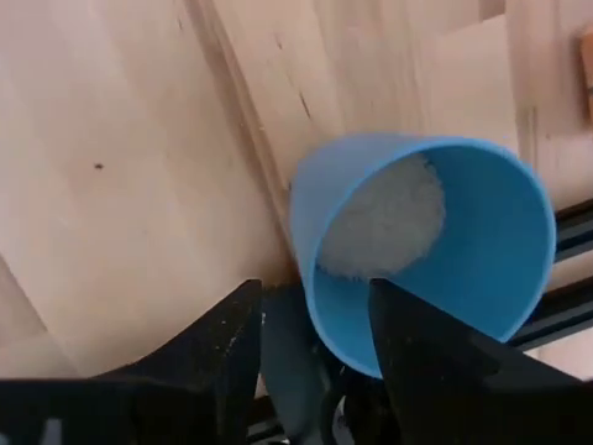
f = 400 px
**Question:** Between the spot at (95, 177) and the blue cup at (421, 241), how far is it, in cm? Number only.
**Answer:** 16.2

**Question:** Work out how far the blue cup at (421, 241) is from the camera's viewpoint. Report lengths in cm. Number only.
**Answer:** 20.3

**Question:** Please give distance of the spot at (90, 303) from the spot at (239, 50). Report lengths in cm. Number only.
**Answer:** 14.6

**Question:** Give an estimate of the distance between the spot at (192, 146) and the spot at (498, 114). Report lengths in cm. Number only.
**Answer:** 15.6

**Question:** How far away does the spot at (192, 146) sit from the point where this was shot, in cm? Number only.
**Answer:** 18.7

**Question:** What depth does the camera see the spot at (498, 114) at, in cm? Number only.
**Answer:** 20.7

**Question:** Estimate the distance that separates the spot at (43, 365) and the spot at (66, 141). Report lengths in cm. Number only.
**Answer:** 12.2

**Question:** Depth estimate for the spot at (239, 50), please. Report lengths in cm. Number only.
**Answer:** 17.8

